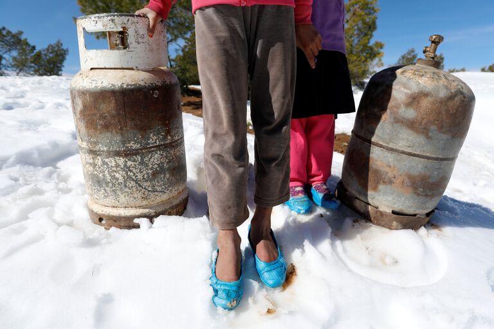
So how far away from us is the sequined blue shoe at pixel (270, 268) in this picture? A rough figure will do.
0.84 m.
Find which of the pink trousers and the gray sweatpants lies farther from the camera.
The pink trousers.
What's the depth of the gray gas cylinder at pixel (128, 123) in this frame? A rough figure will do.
0.94 m.
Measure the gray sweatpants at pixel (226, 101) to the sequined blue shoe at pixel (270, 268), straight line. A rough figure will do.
0.40 m.
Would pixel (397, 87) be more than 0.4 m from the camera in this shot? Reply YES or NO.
YES.
